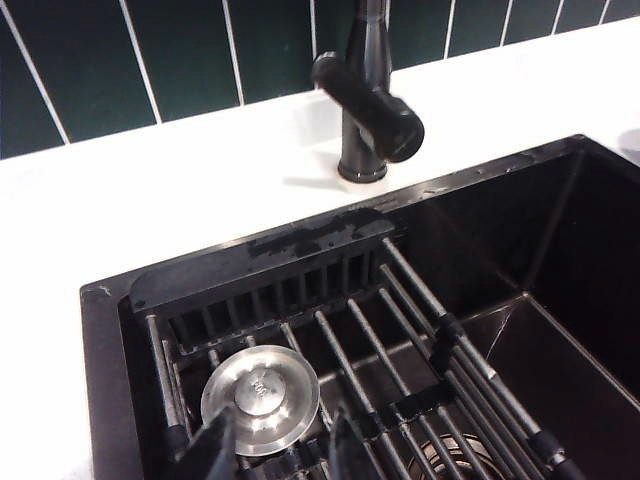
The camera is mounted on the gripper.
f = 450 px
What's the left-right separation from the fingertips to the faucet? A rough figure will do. For the faucet: 5 cm right.
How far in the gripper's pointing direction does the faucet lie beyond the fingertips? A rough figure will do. 27 cm in the pointing direction.
